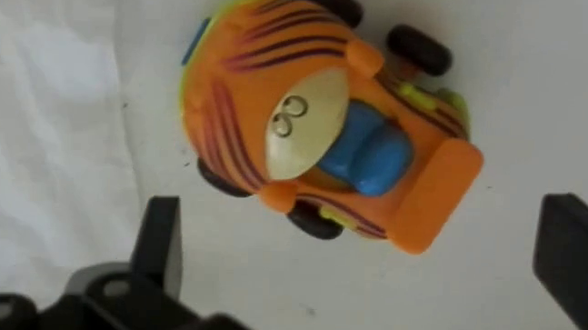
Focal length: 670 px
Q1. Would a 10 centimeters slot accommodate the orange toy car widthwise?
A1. Yes

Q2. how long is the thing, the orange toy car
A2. About 11.9 centimeters

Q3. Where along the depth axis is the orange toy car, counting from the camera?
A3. About 23.4 centimeters

